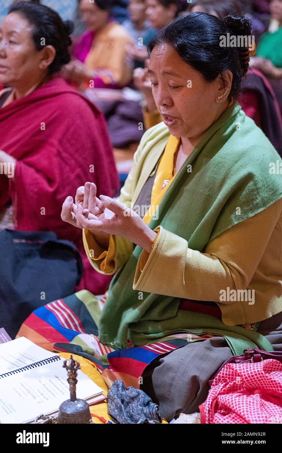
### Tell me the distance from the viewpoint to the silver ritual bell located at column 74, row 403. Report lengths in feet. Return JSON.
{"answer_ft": 6.2}

